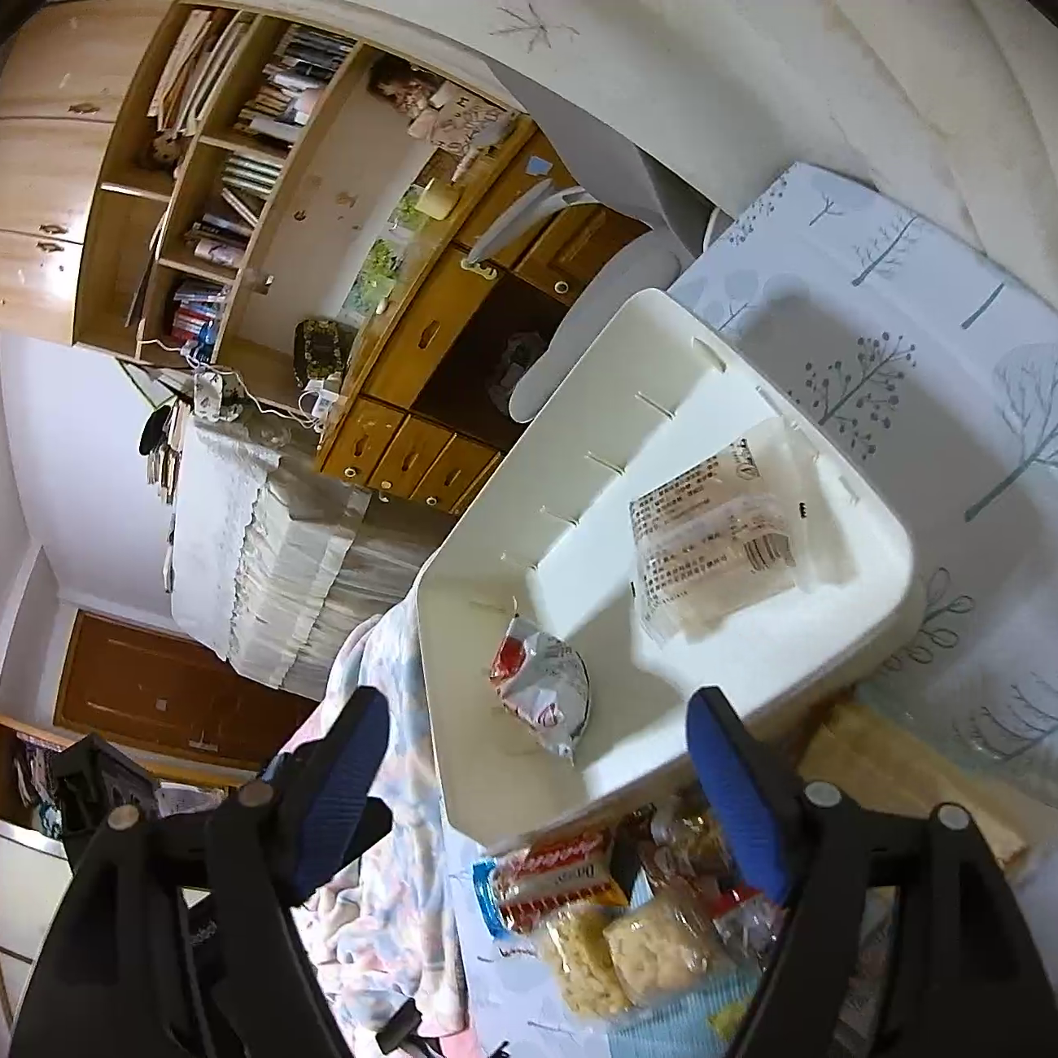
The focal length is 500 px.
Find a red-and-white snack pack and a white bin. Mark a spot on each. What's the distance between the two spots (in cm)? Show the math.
Red-and-white snack pack: pixel (537, 674), depth ≈ 31.4 cm
White bin: pixel (659, 391), depth ≈ 33.2 cm
Difference in the image plane ≈ 21.2 cm
Depth difference = 33.2 - 31.4 = 1.8 cm
Distance = sqrt(difference in the image plane^2 + depth difference^2) = sqrt(21.2^2 + 1.8^2) = 21.3 cm
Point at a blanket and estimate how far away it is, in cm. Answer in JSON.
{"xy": [379, 938], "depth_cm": 76.5}
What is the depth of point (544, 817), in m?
0.334
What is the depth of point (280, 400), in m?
1.442
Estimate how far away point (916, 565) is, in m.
0.125
